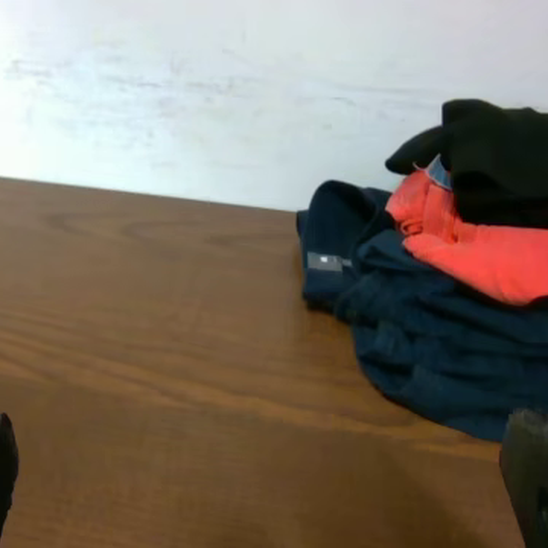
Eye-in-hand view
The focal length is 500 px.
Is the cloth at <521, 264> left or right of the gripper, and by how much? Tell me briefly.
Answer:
6.9 inches right, roughly.
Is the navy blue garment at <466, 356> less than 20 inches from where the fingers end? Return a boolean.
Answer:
true
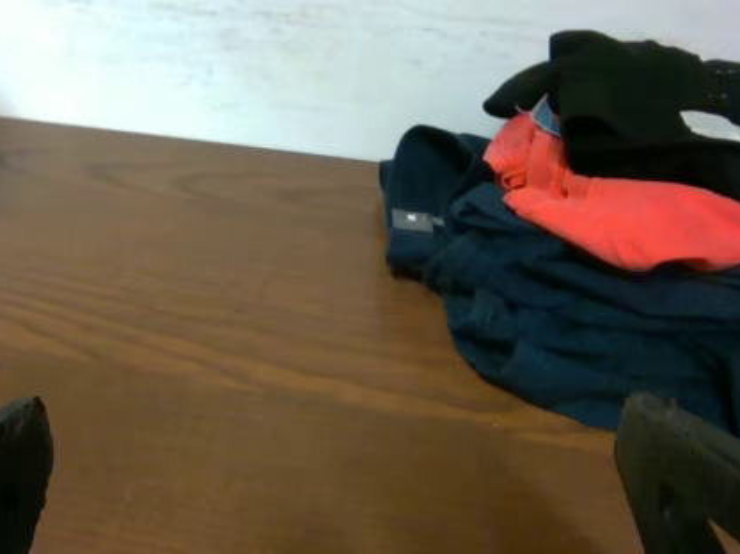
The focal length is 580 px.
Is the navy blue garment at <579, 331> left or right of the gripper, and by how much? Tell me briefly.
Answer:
5.8 inches right, roughly.
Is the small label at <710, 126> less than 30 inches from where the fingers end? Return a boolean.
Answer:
true
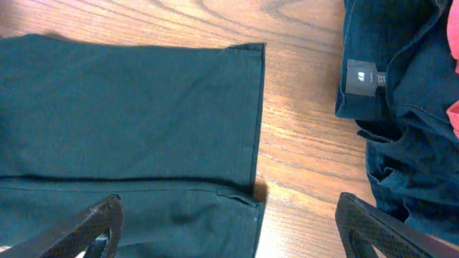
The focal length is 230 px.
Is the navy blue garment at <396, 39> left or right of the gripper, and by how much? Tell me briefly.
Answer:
7.0 inches right, roughly.
